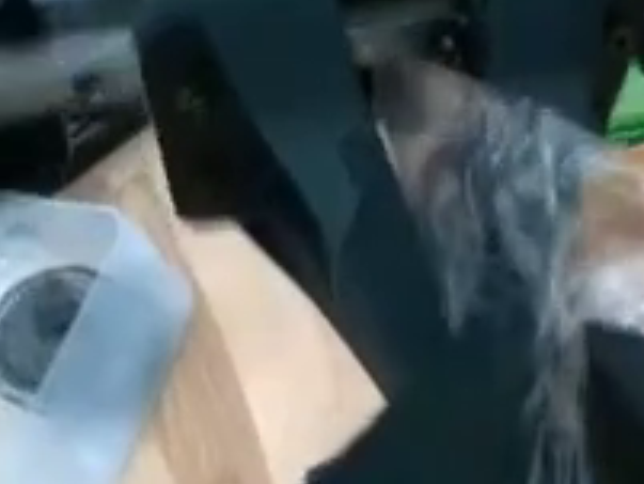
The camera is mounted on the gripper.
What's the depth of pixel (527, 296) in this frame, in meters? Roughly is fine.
0.10 meters
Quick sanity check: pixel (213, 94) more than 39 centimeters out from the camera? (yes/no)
no
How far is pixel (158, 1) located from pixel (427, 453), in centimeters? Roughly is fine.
10 centimeters
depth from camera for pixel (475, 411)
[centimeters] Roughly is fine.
8 centimeters
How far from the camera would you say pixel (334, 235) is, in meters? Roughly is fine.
0.15 meters
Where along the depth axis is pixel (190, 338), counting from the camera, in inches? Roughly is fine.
21 inches
